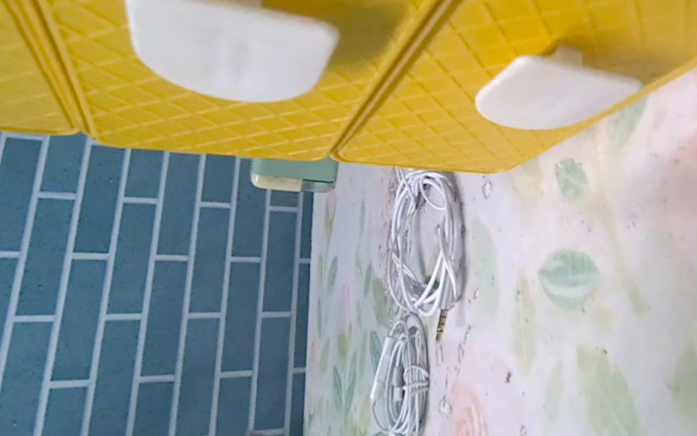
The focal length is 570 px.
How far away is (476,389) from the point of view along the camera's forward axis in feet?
0.860

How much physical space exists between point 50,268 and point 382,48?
0.683m

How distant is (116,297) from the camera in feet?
2.410

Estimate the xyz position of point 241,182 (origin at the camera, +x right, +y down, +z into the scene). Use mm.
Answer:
(-128, -47, 786)

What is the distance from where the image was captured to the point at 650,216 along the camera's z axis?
0.500 feet

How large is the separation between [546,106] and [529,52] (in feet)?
0.065

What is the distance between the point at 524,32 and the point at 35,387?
70.9cm

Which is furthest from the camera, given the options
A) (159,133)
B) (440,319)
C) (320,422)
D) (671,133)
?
(320,422)

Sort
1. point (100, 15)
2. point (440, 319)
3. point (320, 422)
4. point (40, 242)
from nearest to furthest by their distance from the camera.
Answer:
point (100, 15) < point (440, 319) < point (320, 422) < point (40, 242)

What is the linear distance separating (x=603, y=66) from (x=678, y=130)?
1.17 inches

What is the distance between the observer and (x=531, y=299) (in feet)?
0.712

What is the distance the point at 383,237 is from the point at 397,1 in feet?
1.024

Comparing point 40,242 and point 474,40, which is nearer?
point 474,40

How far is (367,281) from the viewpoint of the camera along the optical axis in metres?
0.450

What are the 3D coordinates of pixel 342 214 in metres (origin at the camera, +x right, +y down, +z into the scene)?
(0.000, -0.005, 0.548)

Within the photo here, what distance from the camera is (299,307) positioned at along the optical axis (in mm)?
775

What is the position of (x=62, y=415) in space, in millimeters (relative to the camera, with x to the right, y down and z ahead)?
(-283, 182, 707)

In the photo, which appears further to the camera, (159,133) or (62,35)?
(159,133)

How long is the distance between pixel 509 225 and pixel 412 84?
0.108 metres

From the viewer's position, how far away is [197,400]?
28.88 inches

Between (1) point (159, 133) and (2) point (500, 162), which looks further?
(2) point (500, 162)

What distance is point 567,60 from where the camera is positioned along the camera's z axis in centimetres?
12.5

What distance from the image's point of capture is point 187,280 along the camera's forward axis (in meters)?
0.754
